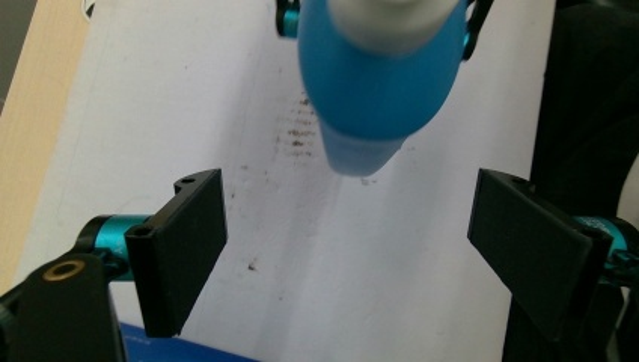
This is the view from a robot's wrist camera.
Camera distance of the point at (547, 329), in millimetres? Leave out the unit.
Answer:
73
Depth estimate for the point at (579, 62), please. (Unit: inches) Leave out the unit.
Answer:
13.6
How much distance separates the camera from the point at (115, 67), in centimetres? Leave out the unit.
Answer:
36.4
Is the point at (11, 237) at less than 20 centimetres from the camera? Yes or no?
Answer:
No
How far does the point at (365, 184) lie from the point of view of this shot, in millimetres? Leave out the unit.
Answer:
336
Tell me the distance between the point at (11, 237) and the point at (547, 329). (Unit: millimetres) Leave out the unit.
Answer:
493
